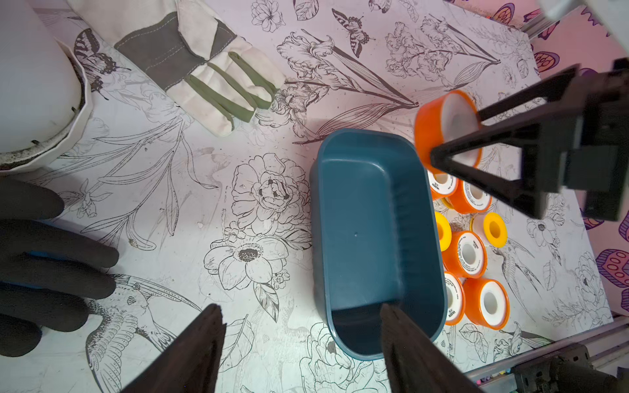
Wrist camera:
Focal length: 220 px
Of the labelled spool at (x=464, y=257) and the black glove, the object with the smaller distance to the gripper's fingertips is the black glove.
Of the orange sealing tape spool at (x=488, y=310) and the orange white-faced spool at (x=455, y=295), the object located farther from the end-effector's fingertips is the orange sealing tape spool.
